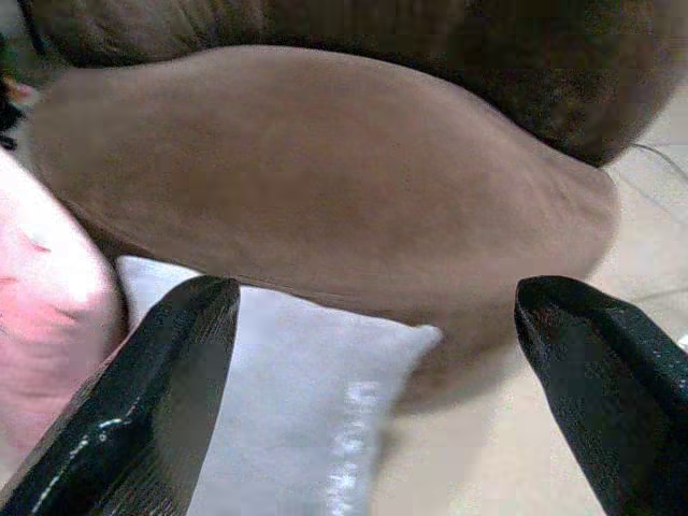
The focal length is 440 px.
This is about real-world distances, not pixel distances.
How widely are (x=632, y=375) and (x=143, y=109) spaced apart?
21.21 inches

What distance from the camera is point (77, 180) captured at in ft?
1.461

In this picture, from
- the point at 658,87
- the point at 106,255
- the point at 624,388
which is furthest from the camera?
the point at 658,87

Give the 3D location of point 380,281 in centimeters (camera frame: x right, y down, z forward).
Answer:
(3.4, 2.5, 40.6)

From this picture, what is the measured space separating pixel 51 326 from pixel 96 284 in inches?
1.86

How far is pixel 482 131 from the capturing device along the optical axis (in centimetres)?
57.4

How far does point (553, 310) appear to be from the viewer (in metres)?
0.085

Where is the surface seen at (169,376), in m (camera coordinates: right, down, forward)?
(-0.025, 0.017, 0.062)

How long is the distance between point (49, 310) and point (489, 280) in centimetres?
39.4

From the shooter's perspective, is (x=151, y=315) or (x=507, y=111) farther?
(x=507, y=111)

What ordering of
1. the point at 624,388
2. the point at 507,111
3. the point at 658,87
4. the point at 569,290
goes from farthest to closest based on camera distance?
1. the point at 507,111
2. the point at 658,87
3. the point at 569,290
4. the point at 624,388

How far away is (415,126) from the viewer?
1.768 feet

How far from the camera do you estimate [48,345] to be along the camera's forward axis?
0.371 m

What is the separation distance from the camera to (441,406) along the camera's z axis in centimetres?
72.0

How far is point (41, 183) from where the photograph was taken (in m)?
0.461

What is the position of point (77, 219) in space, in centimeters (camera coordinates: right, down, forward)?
(-26.4, -3.5, 43.5)

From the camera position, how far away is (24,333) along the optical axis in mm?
365

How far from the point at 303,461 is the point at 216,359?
1.039 ft

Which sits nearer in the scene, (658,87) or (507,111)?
(658,87)

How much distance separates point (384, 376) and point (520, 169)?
0.316 m

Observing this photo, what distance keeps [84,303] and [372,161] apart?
30.3 centimetres

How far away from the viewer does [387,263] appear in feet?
1.345
